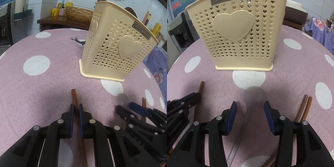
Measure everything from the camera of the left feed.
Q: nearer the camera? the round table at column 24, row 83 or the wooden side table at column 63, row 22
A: round table
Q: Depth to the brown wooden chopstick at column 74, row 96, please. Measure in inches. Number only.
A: 5.3
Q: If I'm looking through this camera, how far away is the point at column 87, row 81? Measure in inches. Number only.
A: 6.6
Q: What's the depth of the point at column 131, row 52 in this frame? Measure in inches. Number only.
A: 4.8
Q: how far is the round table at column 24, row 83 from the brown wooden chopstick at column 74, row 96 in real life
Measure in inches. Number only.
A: 3.9
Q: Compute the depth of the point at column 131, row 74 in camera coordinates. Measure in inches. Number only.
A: 9.8
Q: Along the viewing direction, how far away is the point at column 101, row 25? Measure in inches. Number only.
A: 3.3
